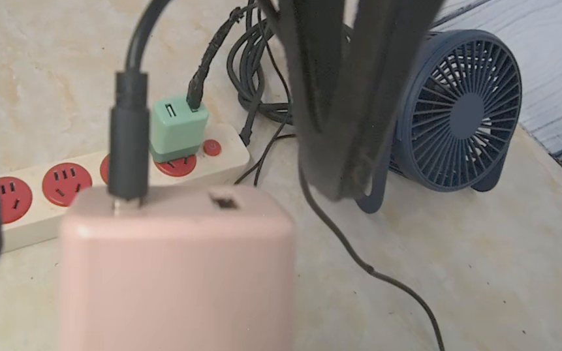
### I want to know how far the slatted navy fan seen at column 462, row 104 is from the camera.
Approx. 0.389 m.

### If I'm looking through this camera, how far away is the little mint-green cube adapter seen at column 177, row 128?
Approx. 0.321 m.

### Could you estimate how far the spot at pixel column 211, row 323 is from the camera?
Approx. 0.076 m.

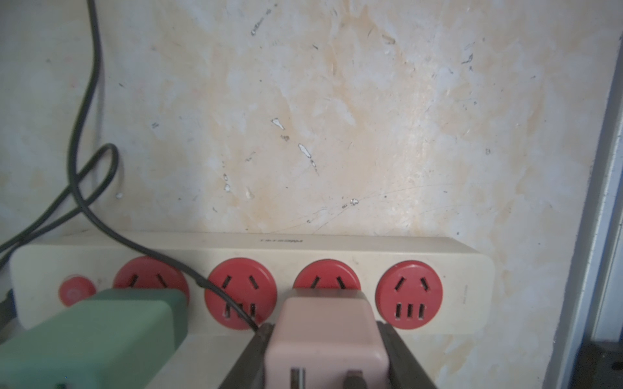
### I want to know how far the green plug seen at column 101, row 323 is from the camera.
Approx. 0.079 m.

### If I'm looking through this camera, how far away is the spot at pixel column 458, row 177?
Approx. 0.137 m.

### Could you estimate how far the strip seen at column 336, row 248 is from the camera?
Approx. 0.113 m.

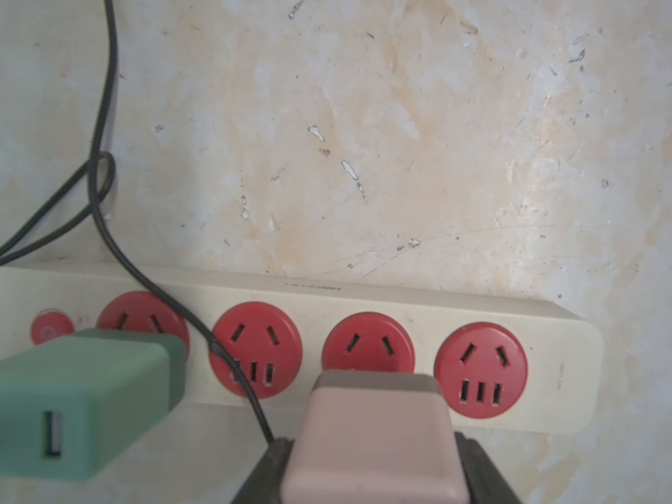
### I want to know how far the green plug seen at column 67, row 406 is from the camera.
Approx. 0.094 m.

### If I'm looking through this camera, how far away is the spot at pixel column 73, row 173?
Approx. 0.163 m.

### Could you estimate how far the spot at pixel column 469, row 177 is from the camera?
Approx. 0.152 m.

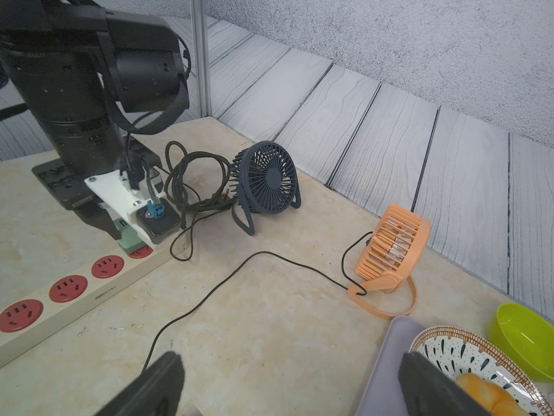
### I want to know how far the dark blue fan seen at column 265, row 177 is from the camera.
Approx. 0.428 m.

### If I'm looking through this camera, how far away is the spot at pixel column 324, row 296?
Approx. 0.373 m.

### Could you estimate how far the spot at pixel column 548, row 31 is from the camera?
Approx. 0.314 m.

